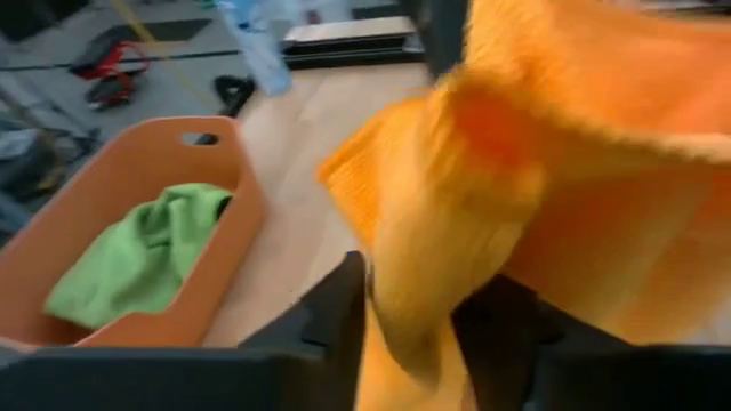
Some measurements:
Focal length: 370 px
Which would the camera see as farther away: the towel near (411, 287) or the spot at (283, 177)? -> spot at (283, 177)
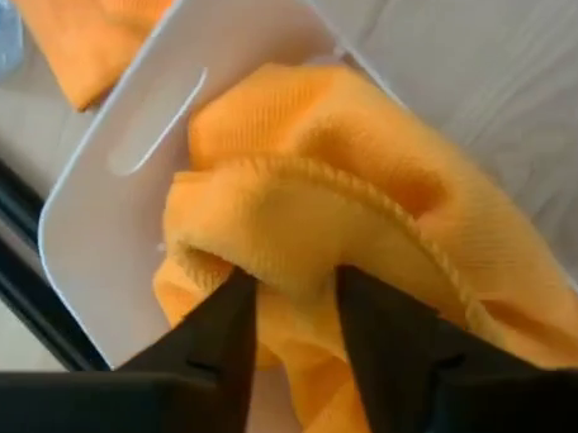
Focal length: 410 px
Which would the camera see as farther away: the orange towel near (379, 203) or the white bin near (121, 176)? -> white bin
